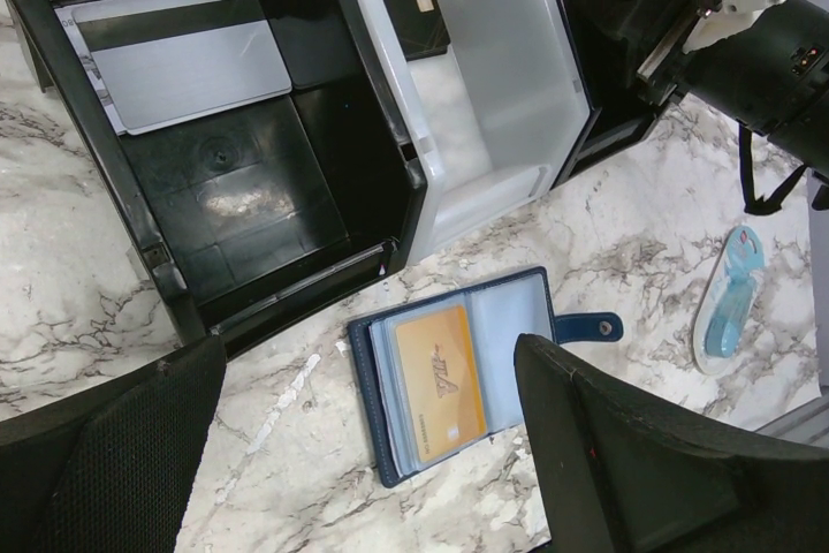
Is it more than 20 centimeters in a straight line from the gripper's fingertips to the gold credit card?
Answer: No.
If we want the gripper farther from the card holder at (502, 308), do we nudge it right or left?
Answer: left
